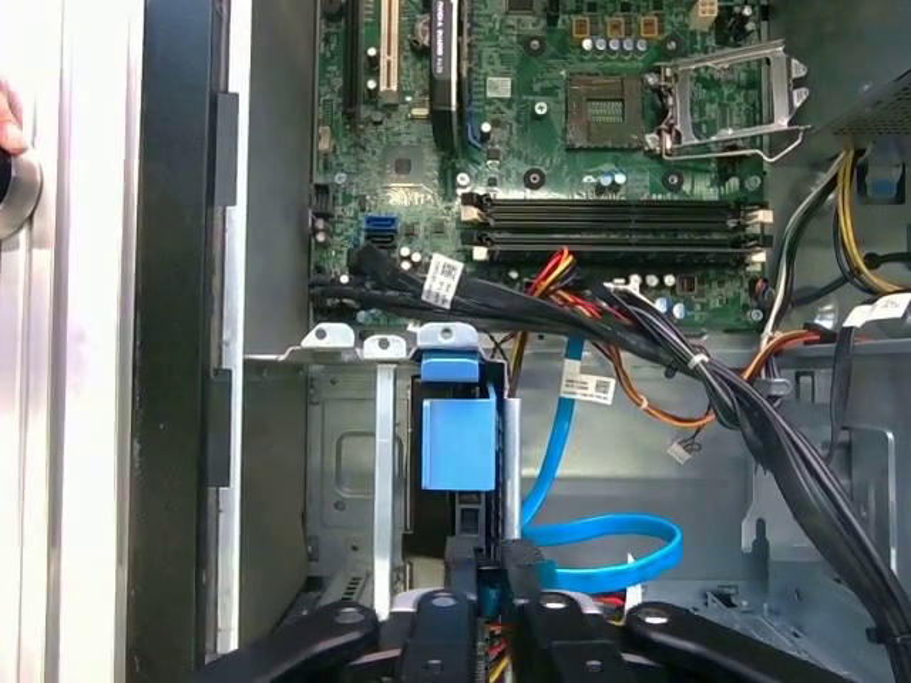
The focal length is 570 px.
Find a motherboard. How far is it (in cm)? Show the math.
Pixel: (488, 128)
Opposite edges: (315, 165), (763, 165)
Size in pixels = 763 - 315 = 448 px
Actual size ~ 24.3 cm
Depth = focal length * actual size / size in pixels = 570 * 24.3 / 448 = 30.9 cm
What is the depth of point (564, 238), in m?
0.293
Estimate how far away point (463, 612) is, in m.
0.107
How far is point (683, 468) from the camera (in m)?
0.315
